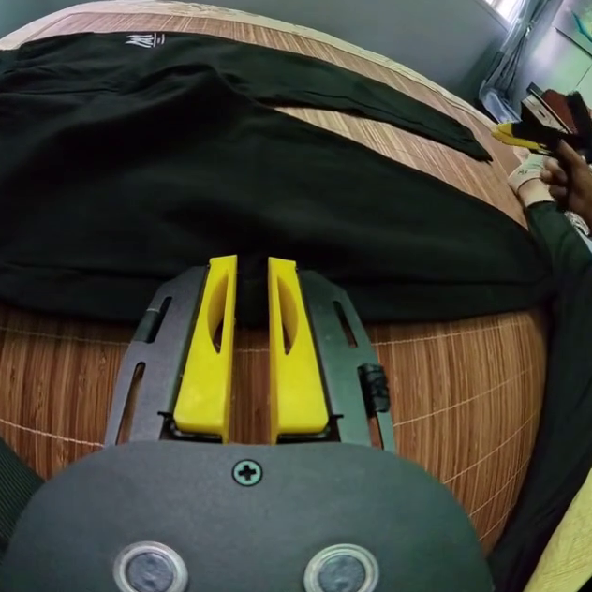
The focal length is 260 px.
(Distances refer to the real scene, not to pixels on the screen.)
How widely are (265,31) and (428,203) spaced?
2.183 ft

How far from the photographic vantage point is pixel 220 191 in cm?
21.1

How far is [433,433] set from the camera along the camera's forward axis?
0.689 feet

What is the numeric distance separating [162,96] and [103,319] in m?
0.244

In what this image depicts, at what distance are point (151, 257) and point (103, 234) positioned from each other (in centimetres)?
4.3

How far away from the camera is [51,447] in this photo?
106mm

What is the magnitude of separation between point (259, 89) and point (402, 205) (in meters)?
0.269

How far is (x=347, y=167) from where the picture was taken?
29.2 centimetres

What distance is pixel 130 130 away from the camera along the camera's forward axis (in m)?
0.182

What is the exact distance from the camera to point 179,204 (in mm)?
191

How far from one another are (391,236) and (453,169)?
34.7cm

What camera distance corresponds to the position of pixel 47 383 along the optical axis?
117 millimetres

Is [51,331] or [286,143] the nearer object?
[51,331]

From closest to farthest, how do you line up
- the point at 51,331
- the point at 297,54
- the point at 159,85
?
the point at 51,331
the point at 159,85
the point at 297,54

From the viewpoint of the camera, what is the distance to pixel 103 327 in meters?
0.144

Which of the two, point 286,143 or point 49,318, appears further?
point 286,143

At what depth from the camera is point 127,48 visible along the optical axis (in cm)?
25.5

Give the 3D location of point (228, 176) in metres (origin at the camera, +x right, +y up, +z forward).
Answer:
(-0.061, 0.110, 0.221)

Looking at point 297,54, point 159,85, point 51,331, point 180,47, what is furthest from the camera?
point 297,54

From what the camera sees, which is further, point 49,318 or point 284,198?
point 284,198

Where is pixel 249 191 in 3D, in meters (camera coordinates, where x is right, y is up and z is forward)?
(-0.040, 0.094, 0.223)

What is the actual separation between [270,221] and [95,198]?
0.150 metres

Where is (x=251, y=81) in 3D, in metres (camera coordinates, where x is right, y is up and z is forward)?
(-0.056, 0.332, 0.320)
